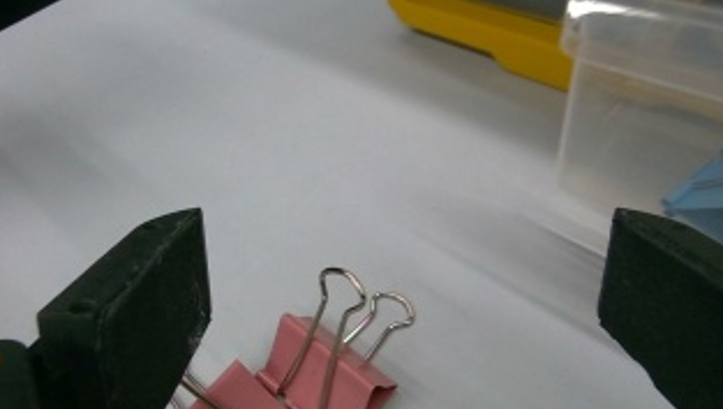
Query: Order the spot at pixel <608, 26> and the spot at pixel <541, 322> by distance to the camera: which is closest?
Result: The spot at pixel <608, 26>
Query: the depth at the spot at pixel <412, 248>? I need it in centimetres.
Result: 20.4 centimeters
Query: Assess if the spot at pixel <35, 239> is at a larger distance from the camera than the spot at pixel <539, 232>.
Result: Yes
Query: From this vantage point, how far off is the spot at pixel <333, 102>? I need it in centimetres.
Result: 27.1 centimeters
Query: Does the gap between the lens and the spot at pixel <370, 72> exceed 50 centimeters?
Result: No
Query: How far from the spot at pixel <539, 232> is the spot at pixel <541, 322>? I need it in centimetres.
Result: 3.9 centimeters
